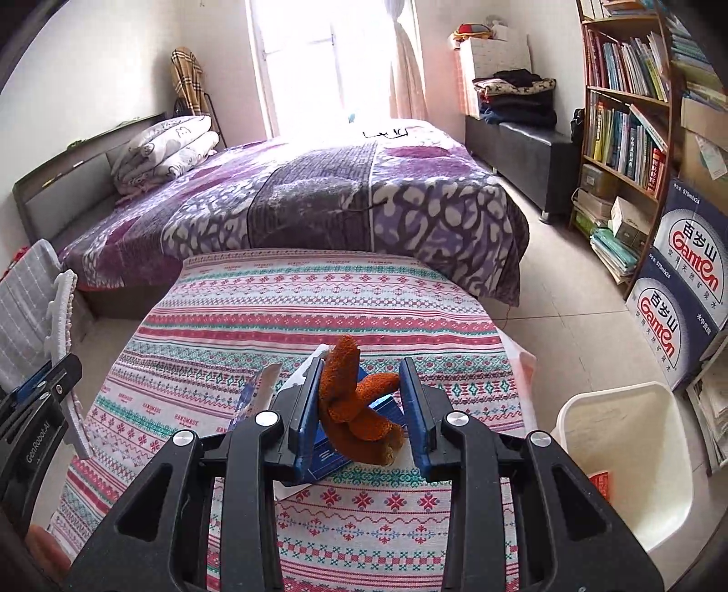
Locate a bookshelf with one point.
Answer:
(624,91)

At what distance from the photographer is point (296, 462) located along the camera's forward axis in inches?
2.51

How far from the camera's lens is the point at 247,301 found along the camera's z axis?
40.6cm

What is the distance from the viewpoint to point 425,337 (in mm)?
327

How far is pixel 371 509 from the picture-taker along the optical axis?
19.0cm

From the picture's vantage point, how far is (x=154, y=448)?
23.0 cm

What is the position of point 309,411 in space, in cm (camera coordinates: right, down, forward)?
(-1.8, 3.7, 8.4)

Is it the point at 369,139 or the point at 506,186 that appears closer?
the point at 369,139

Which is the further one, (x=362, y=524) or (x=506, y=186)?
(x=506, y=186)

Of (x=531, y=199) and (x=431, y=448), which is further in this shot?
(x=531, y=199)

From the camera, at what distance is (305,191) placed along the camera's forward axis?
21.20 inches

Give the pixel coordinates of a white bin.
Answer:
[624,455]

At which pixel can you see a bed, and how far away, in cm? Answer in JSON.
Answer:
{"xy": [318, 195], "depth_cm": 52.1}

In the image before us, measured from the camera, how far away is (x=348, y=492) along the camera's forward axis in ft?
0.67

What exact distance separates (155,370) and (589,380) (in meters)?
0.87

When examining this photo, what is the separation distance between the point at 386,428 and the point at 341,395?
0.093ft

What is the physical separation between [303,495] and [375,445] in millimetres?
161

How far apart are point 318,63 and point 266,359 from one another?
261.0cm

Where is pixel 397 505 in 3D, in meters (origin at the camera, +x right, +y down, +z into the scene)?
(0.029, 0.178, 0.191)

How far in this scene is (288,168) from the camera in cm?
67.8
